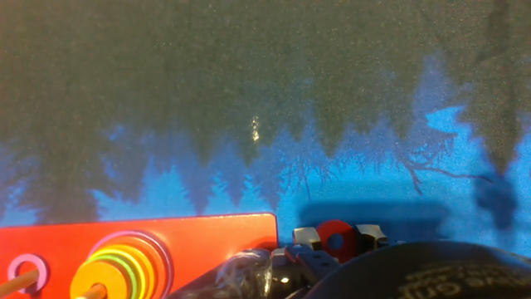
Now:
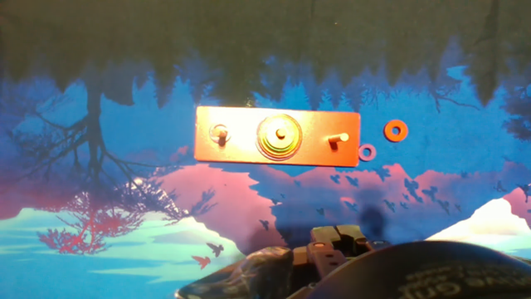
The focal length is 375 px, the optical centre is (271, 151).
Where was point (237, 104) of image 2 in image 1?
[67, 215]
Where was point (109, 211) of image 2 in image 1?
out of view
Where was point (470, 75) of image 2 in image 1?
[469, 121]
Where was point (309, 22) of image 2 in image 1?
[178, 61]
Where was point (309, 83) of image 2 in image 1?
[186, 165]
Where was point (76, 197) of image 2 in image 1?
out of view
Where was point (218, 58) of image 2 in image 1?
[30, 140]
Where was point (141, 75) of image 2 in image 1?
out of view
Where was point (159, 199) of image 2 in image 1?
out of view
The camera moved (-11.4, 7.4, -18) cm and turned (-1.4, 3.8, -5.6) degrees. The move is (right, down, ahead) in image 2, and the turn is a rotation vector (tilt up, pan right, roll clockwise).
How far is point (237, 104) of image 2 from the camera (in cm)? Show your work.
Same point in image 1: (67, 215)
Lens distortion: small
Corrected for the turn = (67, 215) rotated by (1.4, -3.8, 5.6) degrees = (29, 186)
Parallax in x = 29 − 237 = -208 px
Pixels from centre = 29 − 271 = -242 px
Depth = (focal length × move right − pixels from centre × move ahead) / parallax = (375 × (-11.4) − (-242) × (-18)) / (-208) = (-4275 − 4356) / (-208) = -8631 / (-208) = 41.5 cm
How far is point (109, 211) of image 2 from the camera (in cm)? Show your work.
Same point in image 1: out of view, so can't triangulate
Estimated depth ≈ 40.8 cm
